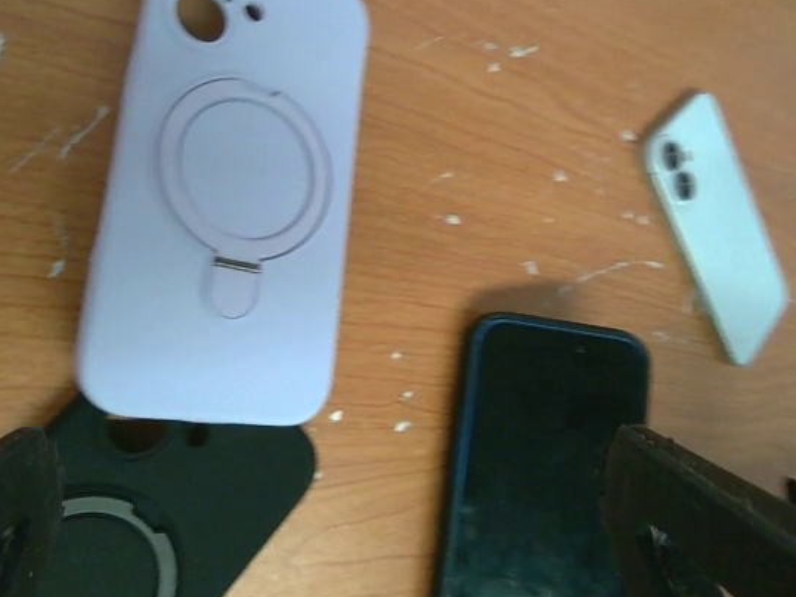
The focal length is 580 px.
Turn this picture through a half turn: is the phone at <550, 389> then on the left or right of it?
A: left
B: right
A
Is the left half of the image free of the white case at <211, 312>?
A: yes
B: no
B
